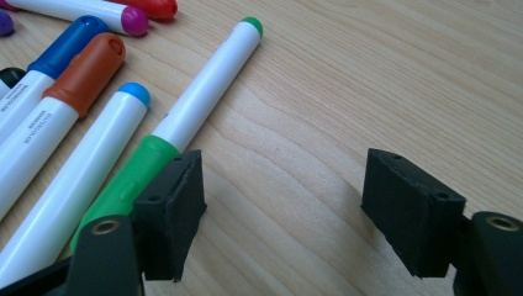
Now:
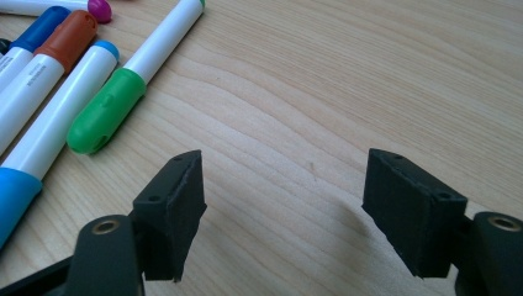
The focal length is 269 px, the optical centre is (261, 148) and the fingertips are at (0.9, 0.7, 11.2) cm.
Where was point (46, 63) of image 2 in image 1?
[53, 110]
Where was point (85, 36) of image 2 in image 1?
[109, 68]
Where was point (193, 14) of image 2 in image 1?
[247, 48]
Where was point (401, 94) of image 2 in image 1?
out of view
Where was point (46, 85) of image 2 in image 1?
[52, 138]
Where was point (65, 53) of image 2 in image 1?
[81, 95]
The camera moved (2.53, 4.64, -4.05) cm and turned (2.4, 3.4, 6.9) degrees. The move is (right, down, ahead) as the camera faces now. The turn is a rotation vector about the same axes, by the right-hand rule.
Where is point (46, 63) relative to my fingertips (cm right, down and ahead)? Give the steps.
In image 1: (53, 110)
Lens distortion: small
Without the rotation = (53, 110) rotated by (-2.4, -3.4, -6.9) degrees = (24, 147)
Shift in y = 147 - 63 = 84 px
Pixels from centre = 147 - 148 = -1 px
Depth = (focal length · move down - pixels from centre · move ahead) / shift = (269 · 4.64 - (-1) · (-4.05)) / 84 = (1248.16 - 4.05) / 84 = 1244.11 / 84 = 14.8 cm
Right of the camera = (x - centre x) · depth / focal length = (46 - 261) · 14.8 / 269 = -11.8 cm
Down from the camera = (y - centre y) · depth / focal length = (63 - 148) · 14.8 / 269 = -4.7 cm
Offset = (right, down, depth) - fingertips = (-11.8, -4.7, 14.8) - (0.9, 0.7, 11.2) = (-12.7, -5.4, 3.6) cm
Between the fingers? no
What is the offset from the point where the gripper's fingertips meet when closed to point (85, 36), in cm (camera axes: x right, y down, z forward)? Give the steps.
In image 1: (109, 68)
Lens distortion: small
Without the rotation = (109, 68) rotated by (-2.4, -3.4, -6.9) degrees = (81, 98)
Shift in y = 98 - 36 = 62 px
Pixels from centre = 98 - 148 = -50 px
Depth = (focal length · move down - pixels from centre · move ahead) / shift = (269 · 4.64 - (-50) · (-4.05)) / 62 = (1248.16 - 202.5) / 62 = 1045.66 / 62 = 16.9 cm
Right of the camera = (x - centre x) · depth / focal length = (85 - 261) · 16.9 / 269 = -11.1 cm
Down from the camera = (y - centre y) · depth / focal length = (36 - 148) · 16.9 / 269 = -7.0 cm
Offset = (right, down, depth) - fingertips = (-11.1, -7.0, 16.9) - (0.9, 0.7, 11.2) = (-12.0, -7.7, 5.7) cm
Between the fingers? no
